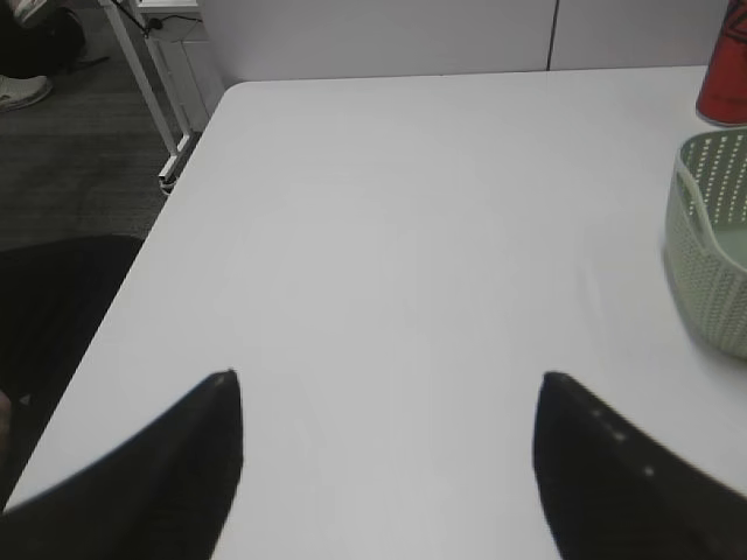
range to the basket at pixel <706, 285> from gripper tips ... 33.5 centimetres
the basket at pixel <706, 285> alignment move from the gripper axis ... right 21.3 centimetres / down 7.7 centimetres
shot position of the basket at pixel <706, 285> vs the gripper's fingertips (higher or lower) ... higher
